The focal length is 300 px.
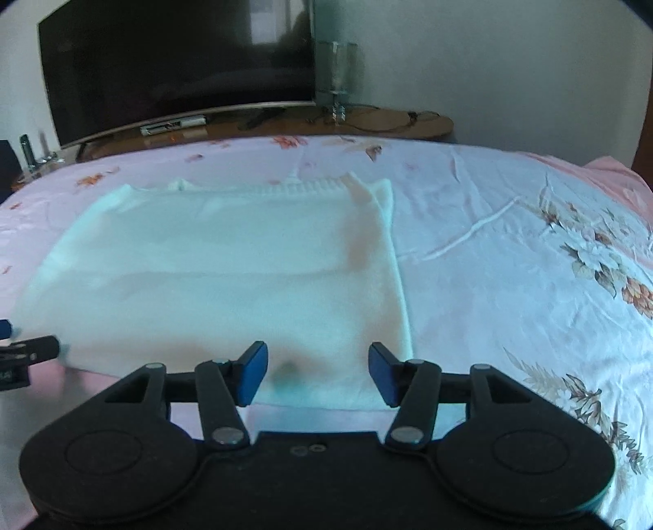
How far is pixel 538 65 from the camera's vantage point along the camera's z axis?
2.610ft

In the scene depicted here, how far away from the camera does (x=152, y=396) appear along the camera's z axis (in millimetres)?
68

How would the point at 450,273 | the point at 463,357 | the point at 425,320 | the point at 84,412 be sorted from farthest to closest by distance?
the point at 450,273 → the point at 425,320 → the point at 463,357 → the point at 84,412

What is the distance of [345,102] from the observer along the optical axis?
1.024 m

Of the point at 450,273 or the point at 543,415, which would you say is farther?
the point at 450,273

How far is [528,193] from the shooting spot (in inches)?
14.96

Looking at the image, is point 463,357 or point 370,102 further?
point 370,102

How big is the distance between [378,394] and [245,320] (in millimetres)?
105

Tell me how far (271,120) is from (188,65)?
0.368 meters

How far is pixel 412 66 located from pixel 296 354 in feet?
3.968

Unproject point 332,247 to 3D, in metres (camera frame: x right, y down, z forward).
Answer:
(0.012, -0.026, 0.267)

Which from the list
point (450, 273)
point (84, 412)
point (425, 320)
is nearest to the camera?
point (84, 412)

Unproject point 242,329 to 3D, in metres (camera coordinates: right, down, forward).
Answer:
(-0.053, 0.037, 0.204)

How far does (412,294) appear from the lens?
233mm

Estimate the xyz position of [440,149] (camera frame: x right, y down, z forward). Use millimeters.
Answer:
(225, -236, 495)

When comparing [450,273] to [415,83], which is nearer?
[450,273]

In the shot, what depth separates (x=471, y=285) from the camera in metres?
0.240

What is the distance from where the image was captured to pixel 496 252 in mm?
277

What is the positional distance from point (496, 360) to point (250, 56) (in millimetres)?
1017

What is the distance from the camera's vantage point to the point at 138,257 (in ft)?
0.868

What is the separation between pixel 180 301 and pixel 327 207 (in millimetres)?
178

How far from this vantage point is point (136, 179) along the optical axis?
0.430 m

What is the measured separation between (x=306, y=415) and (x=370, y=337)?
6.7cm
